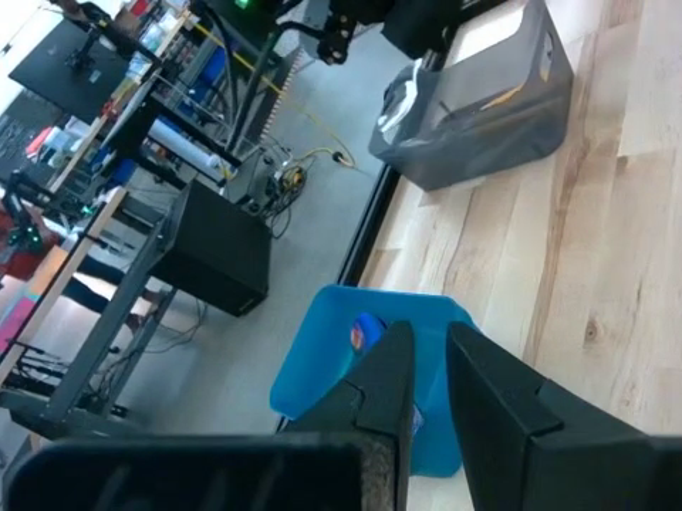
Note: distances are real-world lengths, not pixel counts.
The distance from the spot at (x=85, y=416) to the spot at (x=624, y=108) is 9.6 ft.
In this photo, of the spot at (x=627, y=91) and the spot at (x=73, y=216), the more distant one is the spot at (x=73, y=216).
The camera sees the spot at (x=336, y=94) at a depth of 11.4 ft.
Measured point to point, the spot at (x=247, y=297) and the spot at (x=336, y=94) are 5.8 ft apart.
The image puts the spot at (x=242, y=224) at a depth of 9.1 ft.
